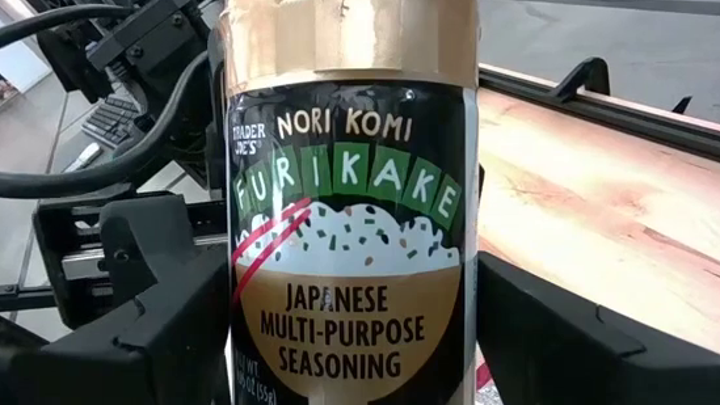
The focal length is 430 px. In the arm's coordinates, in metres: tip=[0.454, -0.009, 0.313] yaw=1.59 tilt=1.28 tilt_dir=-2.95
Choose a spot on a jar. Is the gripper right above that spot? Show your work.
Jar: pixel (345, 206)
Spot straight below the gripper: (354, 267)
Offset right in the image ≈ 0.013 m, after correcting for the viewing angle (in raw pixels, the point is left of the landing spot)
Offset up in the image ≈ -0.014 m, after correcting for the viewing angle (in raw pixels, the point is above the landing spot)
Image right, in the arm's axes = (cos(yaw), sin(yaw)) = (cos(1.59), sin(1.59)) = (-0.019, 1.000)
Image up, in the arm's axes = (-sin(yaw), cos(yaw)) = (-1.000, -0.019)
Move = offset right × image right + offset up × image up = 0.013 × (-0.019, 1.000) + (-0.014) × (-1.000, -0.019) = (0.014, 0.013) m
Target = tip + move = (0.454, -0.009) + (0.014, 0.013) = (0.468, 0.004) m
Distance to move = √(0.014² + 0.013²) = 0.019 m
Lined up (within 0.02 m)? 0.019 < 0.02, so yes
